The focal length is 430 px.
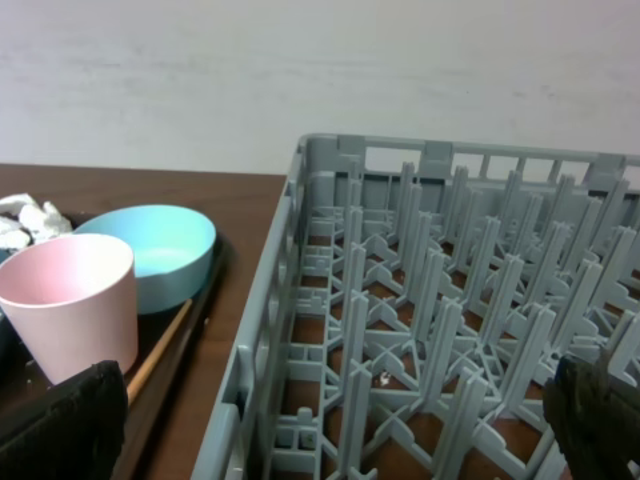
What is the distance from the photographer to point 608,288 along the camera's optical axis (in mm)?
350

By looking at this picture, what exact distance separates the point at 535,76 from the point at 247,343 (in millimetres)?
532

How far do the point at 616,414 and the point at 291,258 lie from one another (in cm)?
26.1

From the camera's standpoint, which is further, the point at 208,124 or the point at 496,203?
the point at 208,124

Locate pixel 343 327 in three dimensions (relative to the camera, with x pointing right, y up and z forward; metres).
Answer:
(0.018, -0.067, 0.333)

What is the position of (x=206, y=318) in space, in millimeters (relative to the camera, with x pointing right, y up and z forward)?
(-92, -63, 352)

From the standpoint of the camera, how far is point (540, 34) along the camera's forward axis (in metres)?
0.52

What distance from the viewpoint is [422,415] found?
0.28 metres

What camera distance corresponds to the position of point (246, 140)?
592mm

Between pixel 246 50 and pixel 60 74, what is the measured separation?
0.24 meters

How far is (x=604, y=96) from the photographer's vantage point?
0.56 meters

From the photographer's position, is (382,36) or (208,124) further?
(208,124)

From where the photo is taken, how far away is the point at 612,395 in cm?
7.2

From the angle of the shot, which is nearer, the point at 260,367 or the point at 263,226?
the point at 260,367

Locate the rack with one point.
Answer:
(467, 307)

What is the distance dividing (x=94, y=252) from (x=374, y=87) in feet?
1.31

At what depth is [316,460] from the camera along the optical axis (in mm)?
238

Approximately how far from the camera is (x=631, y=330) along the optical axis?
0.817 ft
